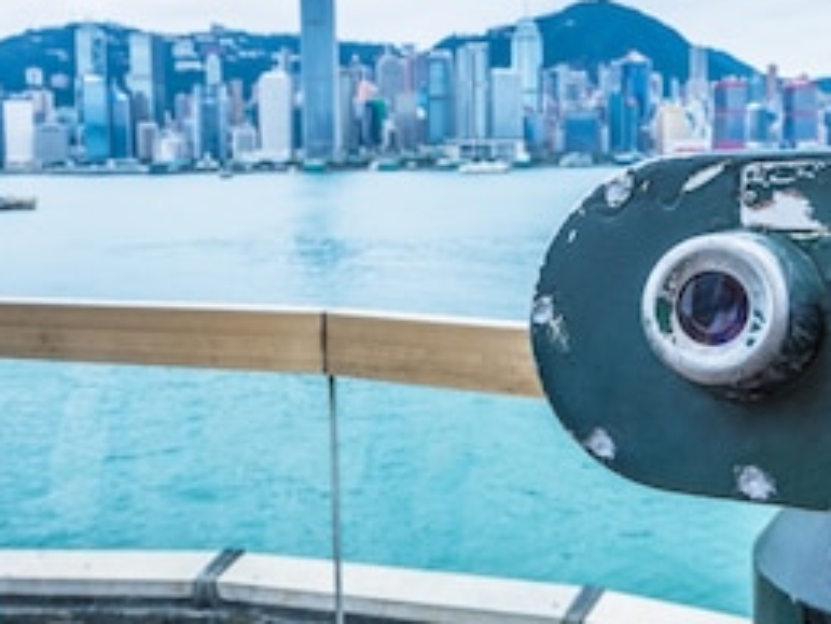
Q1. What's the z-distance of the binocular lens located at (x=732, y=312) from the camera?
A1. 0.373 m.

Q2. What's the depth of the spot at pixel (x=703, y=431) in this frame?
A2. 0.383 m.

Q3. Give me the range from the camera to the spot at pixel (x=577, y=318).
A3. 0.402 m.

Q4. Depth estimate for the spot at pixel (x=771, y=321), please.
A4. 0.354 m.

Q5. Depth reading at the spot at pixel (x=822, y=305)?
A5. 0.364 m.

